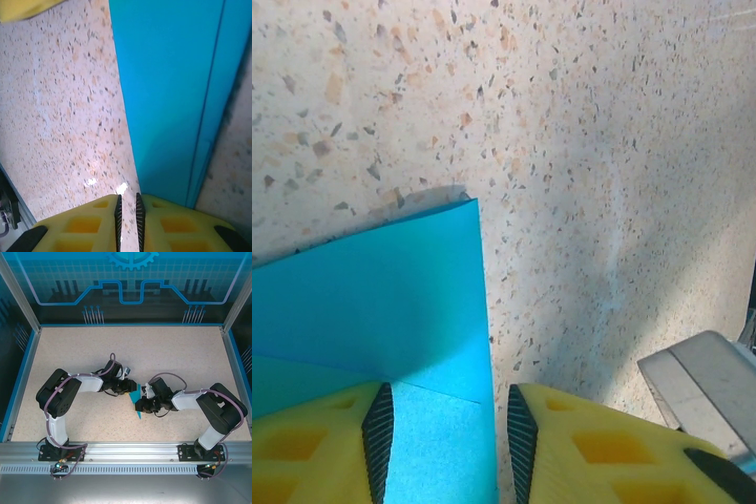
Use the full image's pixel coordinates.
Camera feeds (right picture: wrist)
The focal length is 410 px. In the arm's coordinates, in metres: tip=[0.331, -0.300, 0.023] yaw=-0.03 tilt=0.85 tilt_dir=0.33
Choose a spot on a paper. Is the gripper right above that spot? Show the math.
Paper: at (350, 305)
Spot straight below the gripper: (411, 381)
Error right in the image ≈ -0.017 m
Error up in the image ≈ 0.025 m
Image right, in the arm's axes = (cos(yaw), sin(yaw)) = (cos(-0.03), sin(-0.03)) = (1.000, -0.030)
Image up, in the arm's axes = (-sin(yaw), cos(yaw)) = (0.030, 1.000)
Move = error right × image right + error up × image up = -0.017 × (1.000, -0.030) + 0.025 × (0.030, 1.000) = (-0.016, 0.026) m
Target = tip + move = (0.331, -0.300) + (-0.016, 0.026) = (0.315, -0.274) m
Length of the move = √((-0.016)² + 0.026²) = 0.031 m
Lined up (within 0.02 m)? 0.031 ≥ 0.02, so no
